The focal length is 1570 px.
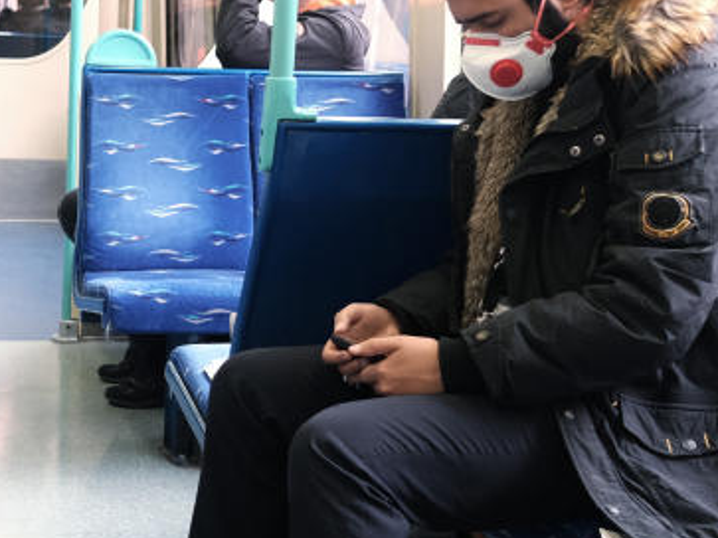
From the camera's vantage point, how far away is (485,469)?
2107 millimetres

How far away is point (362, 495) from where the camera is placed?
6.73ft

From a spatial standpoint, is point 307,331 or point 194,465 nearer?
point 307,331

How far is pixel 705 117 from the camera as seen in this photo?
2.07m

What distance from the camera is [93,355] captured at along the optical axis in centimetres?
526

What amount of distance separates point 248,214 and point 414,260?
205 centimetres

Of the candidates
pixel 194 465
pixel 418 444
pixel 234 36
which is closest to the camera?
pixel 418 444

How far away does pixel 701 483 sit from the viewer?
6.84ft

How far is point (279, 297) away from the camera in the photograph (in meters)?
2.72

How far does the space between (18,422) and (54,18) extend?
18.7 ft

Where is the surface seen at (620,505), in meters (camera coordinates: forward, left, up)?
(2.04, -0.32, -0.30)

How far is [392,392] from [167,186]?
2.51 meters

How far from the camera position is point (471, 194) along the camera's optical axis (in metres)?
2.50

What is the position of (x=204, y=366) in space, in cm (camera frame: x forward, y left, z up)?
(327, 32, -20)

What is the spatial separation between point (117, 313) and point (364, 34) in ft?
4.45

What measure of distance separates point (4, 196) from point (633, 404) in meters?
7.18

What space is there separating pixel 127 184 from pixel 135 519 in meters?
1.34

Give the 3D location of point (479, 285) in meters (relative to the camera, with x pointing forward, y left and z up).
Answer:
(2.42, -0.18, -0.03)

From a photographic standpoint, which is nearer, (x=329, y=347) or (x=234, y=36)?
(x=329, y=347)

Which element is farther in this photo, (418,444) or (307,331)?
(307,331)

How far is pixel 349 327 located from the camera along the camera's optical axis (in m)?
2.45

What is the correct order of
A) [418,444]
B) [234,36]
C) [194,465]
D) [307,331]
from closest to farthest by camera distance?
[418,444] → [307,331] → [194,465] → [234,36]

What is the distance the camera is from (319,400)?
7.90ft
